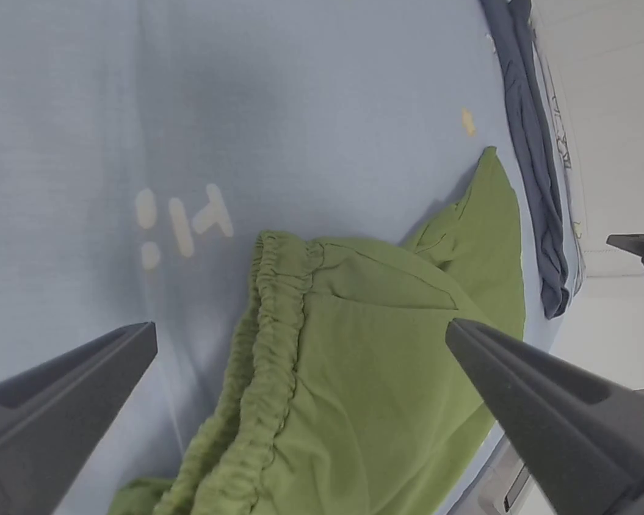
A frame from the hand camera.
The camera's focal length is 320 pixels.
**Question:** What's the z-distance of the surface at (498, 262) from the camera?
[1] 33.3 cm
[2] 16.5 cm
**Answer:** 1

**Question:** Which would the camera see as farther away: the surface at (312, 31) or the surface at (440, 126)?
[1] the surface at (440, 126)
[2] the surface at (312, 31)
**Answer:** 1

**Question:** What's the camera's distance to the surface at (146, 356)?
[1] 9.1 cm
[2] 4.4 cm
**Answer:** 1

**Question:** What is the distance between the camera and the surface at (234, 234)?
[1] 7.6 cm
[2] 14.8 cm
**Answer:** 2

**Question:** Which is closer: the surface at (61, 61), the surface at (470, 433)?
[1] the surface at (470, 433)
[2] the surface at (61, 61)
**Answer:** 2

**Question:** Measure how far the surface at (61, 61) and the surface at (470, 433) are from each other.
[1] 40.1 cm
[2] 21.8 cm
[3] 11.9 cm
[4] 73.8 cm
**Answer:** 1

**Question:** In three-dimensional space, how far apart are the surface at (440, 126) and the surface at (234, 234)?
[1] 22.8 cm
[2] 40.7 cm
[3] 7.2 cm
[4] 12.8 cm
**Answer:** 1

